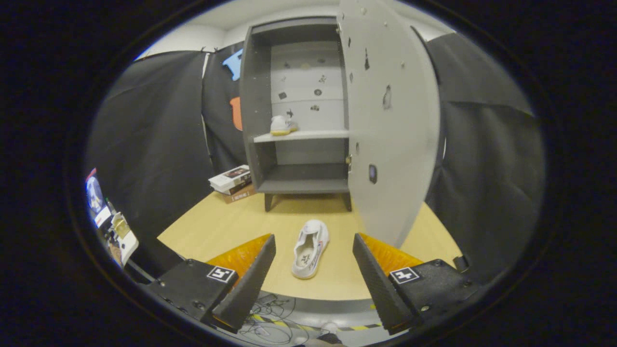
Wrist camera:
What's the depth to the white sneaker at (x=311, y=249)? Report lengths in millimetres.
388 millimeters.

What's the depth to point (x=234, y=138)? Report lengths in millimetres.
993 millimeters.

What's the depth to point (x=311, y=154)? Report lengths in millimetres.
796 millimeters.

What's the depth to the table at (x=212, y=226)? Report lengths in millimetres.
506 millimeters.

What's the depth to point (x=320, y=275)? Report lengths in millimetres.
317 millimeters.

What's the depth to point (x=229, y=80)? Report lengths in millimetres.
848 millimeters.

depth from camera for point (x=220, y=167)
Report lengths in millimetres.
1091 millimeters.

